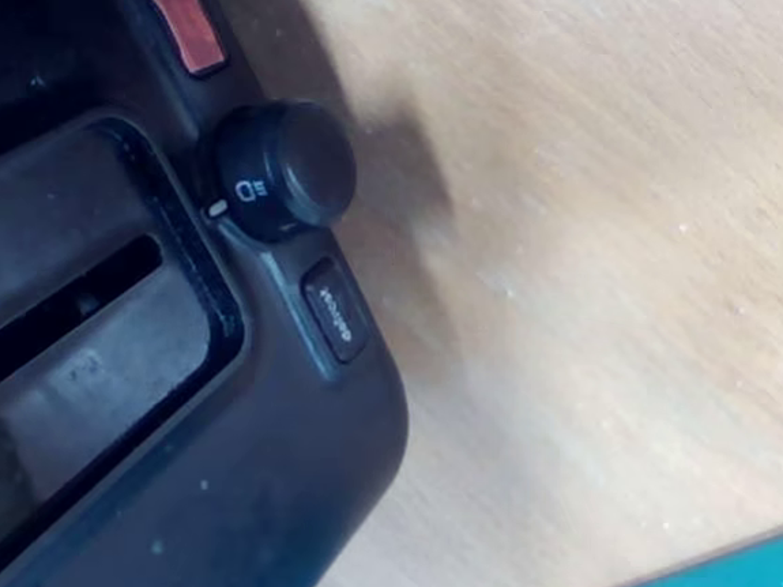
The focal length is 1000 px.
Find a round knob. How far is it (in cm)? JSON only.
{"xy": [282, 170], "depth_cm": 25.1}
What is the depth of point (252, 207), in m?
0.257
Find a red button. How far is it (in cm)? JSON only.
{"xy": [184, 21], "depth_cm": 26.0}
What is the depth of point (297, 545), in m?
0.275
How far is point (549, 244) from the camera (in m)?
0.321
